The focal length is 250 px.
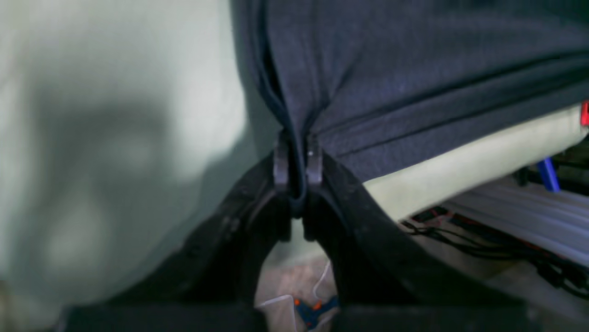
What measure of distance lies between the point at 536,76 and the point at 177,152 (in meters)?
0.241

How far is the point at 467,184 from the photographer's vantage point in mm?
186

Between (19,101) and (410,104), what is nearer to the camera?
(19,101)

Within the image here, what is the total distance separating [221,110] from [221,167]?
28 millimetres

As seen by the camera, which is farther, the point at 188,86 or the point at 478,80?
the point at 478,80

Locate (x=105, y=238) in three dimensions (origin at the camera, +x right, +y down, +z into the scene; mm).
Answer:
(-94, 34, 121)

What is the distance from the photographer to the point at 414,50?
0.475 feet

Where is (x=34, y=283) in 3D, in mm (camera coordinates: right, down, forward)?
(-126, 55, 116)

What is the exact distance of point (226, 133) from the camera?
0.413 feet

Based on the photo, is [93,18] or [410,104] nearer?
[93,18]

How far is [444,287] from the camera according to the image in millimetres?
51

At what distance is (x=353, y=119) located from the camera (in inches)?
5.34

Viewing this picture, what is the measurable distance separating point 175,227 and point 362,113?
0.381 ft

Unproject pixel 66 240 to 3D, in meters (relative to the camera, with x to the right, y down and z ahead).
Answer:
(-0.110, 0.034, 0.116)

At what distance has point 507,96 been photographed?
17.1 centimetres

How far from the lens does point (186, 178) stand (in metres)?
0.125

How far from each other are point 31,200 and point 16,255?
2.8 cm

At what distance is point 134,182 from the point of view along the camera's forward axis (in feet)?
0.390

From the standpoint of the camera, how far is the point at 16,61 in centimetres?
9.6

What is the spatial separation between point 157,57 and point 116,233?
8.6 centimetres
